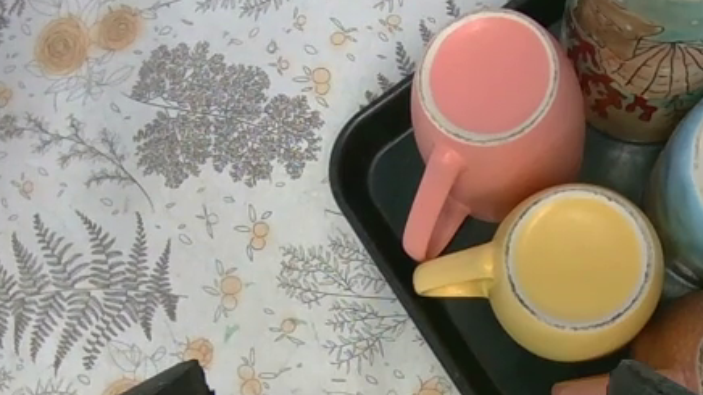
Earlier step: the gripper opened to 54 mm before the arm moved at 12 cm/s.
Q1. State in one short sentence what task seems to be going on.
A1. The gripper seems to be handling mugs on a tray.

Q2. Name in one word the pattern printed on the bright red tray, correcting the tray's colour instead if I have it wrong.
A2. Black

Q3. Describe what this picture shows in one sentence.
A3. Several colourful mugs sit upside down on a black tray, which rests on a white surface printed with ferns, leaves and orange flowers and fruit.

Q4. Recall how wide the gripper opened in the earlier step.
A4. 54 mm

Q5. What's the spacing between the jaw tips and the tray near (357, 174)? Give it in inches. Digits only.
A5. 9.9

